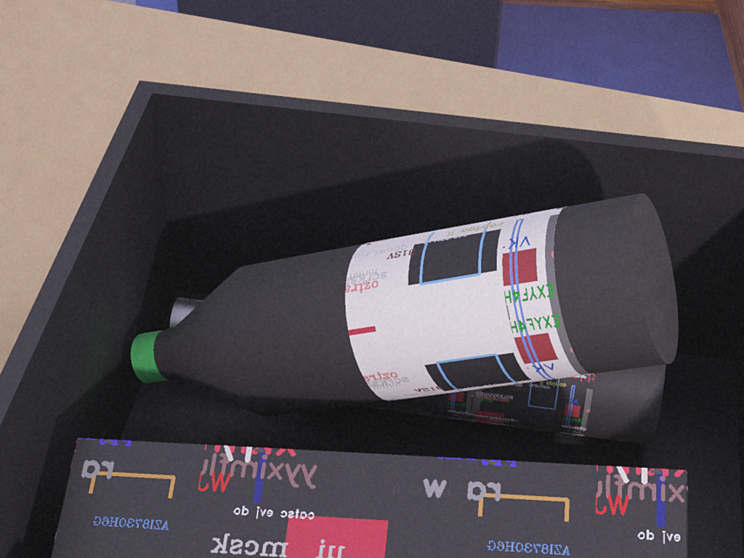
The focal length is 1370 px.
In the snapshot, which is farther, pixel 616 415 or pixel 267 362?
pixel 616 415

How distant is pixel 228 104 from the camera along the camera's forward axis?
0.82 m

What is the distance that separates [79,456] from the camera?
26.81 inches

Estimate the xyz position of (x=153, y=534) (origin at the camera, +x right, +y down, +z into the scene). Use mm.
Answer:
(-105, 123, 656)

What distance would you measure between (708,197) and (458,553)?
29.3 cm

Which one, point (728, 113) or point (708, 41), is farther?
point (708, 41)

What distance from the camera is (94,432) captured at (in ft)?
2.58

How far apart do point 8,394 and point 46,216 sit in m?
0.36

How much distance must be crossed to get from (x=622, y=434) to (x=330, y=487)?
231 millimetres

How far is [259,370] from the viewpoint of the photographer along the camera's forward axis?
74.4 centimetres

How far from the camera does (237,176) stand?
85.6 centimetres

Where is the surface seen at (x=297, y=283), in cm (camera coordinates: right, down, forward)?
(-4.0, 0.3, 74.0)

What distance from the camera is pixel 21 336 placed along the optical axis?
67.7cm

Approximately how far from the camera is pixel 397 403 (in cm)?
82.8

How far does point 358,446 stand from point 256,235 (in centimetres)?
15.5

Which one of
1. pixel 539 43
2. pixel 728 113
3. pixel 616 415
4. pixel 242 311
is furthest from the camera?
pixel 539 43

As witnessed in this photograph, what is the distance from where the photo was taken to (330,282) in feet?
2.40
